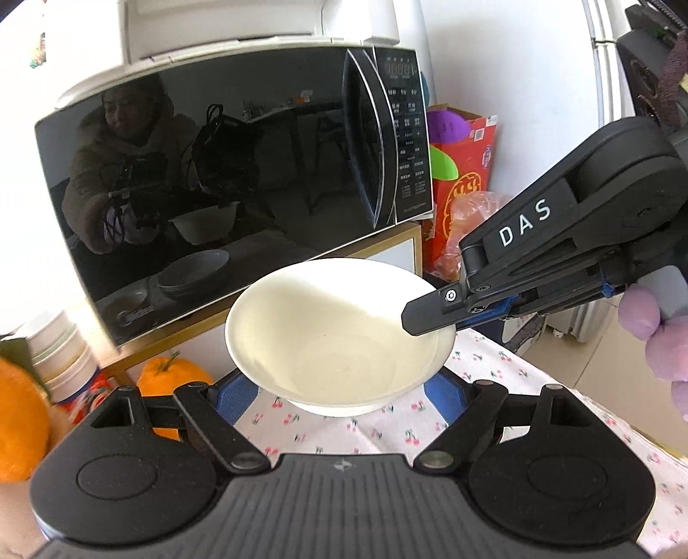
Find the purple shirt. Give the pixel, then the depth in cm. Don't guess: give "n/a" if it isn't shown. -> n/a
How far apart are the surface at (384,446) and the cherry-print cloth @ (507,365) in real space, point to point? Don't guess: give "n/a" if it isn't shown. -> 17.5 cm
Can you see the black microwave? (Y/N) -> Y
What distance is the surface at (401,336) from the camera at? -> About 18.5 cm from the camera.
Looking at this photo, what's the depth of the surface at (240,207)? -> It's about 31.8 cm away.
